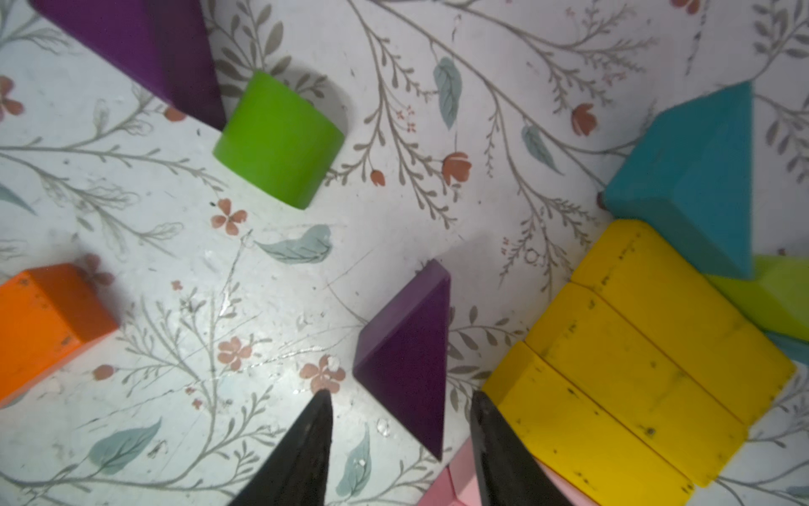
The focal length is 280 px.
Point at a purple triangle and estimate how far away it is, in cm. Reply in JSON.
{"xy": [400, 361], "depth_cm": 9.8}
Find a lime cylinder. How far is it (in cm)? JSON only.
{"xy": [279, 143], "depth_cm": 8.9}
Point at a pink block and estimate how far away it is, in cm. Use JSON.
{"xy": [439, 491], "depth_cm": 11.8}
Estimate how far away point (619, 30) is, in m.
0.109
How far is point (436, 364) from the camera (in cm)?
10.0
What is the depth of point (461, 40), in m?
0.106
